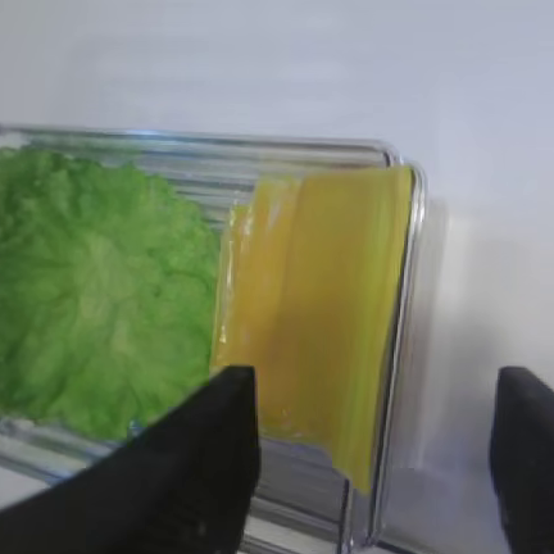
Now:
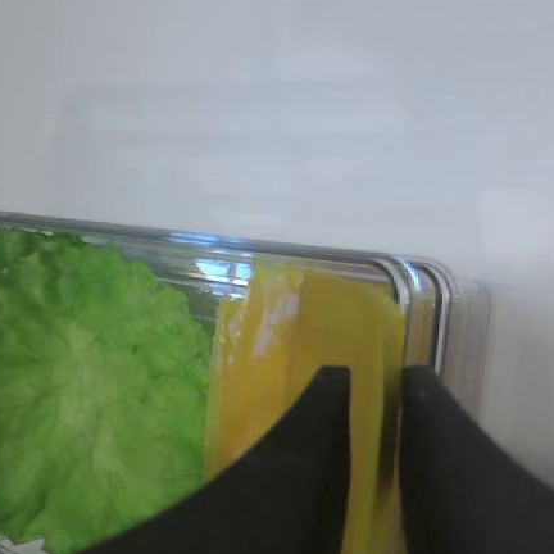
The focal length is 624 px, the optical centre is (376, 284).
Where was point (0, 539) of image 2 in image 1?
[22, 419]
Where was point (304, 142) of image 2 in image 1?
[296, 88]
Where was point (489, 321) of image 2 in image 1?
[446, 226]
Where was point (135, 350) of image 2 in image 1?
[150, 253]
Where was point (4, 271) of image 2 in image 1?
[37, 182]
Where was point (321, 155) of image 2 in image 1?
[310, 99]
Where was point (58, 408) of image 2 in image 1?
[78, 305]
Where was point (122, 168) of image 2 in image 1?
[128, 112]
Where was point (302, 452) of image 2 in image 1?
on the gripper
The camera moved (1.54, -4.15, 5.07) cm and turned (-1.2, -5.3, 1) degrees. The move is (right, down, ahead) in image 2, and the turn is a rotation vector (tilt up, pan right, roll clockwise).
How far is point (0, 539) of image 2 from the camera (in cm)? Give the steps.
Match in image 1: (22, 419)
Lens distortion: small
With the camera's turn undone = (22, 419) rotated by (1.2, 5.3, -1) degrees = (98, 405)
Shift in y = 405 - 539 = -134 px
Pixels from centre = 405 - 284 = 121 px
Depth = (focal length * move down - pixels from centre * move ahead) / shift = (624 * (-4.15) - 121 * 5.07) / (-134) = (-2589.6 - 613.47) / (-134) = -3203.07 / (-134) = 23.9 cm
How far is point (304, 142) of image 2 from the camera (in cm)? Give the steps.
Match in image 1: (296, 88)
Lens distortion: small
With the camera's turn undone = (296, 88) rotated by (1.2, 5.3, -1) degrees = (350, 76)
Shift in y = 76 - 142 = -66 px
Pixels from centre = 76 - 284 = -208 px
Depth = (focal length * move down - pixels from centre * move ahead) / shift = (624 * (-4.15) - (-208) * 5.07) / (-66) = (-2589.6 - (-1054.56)) / (-66) = -1535.04 / (-66) = 23.3 cm
